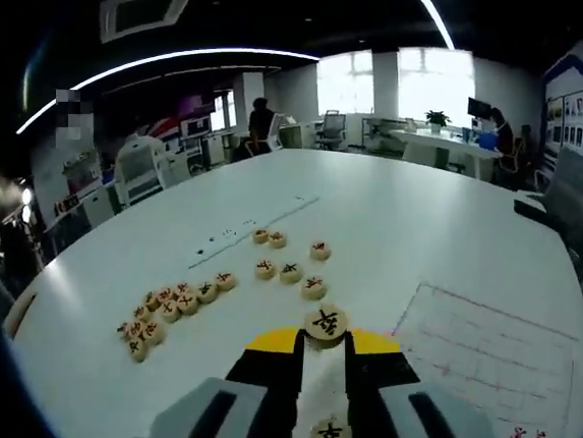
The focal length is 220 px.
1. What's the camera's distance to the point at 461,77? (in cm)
252.3
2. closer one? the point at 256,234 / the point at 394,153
point at 256,234
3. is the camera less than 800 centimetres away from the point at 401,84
Yes
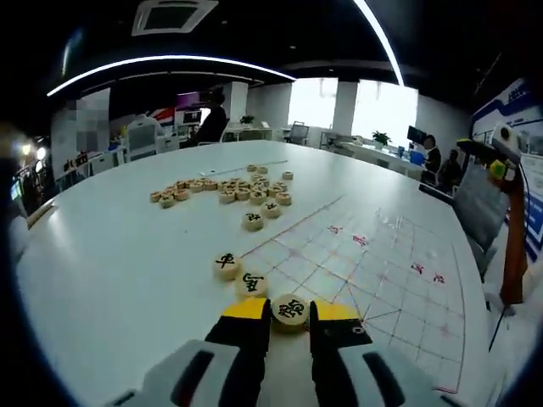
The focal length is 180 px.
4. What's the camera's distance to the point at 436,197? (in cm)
46.5
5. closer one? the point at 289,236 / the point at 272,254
point at 272,254
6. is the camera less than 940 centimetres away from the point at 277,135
Yes
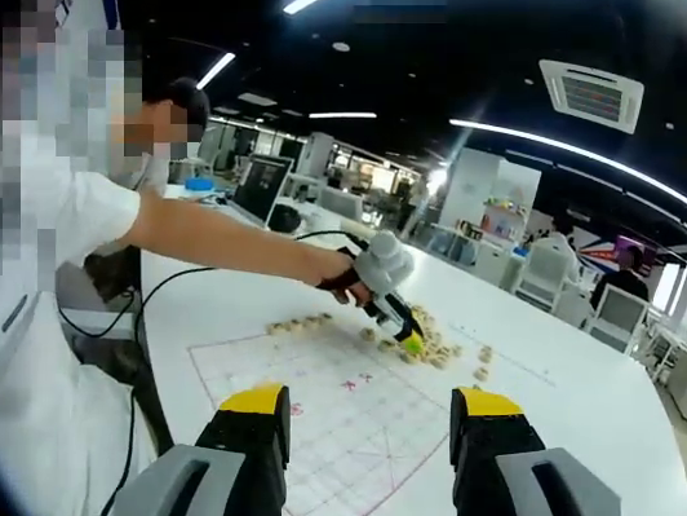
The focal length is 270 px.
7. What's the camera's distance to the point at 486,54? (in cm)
198.4
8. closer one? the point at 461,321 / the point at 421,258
point at 461,321
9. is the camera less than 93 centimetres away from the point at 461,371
Yes
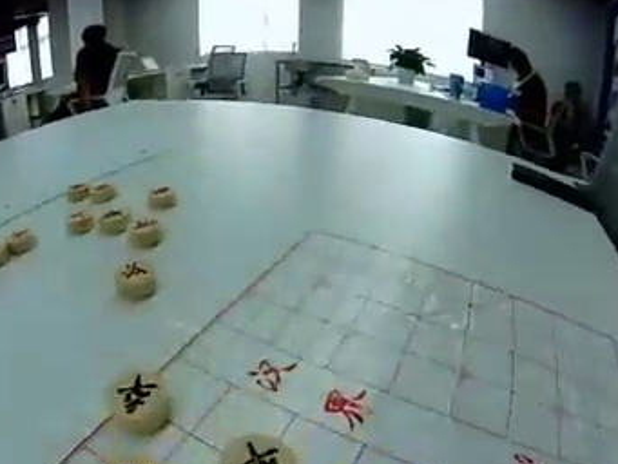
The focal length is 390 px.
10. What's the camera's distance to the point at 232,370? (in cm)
15.9
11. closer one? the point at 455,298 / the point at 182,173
point at 455,298
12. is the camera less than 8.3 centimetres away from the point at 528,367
No
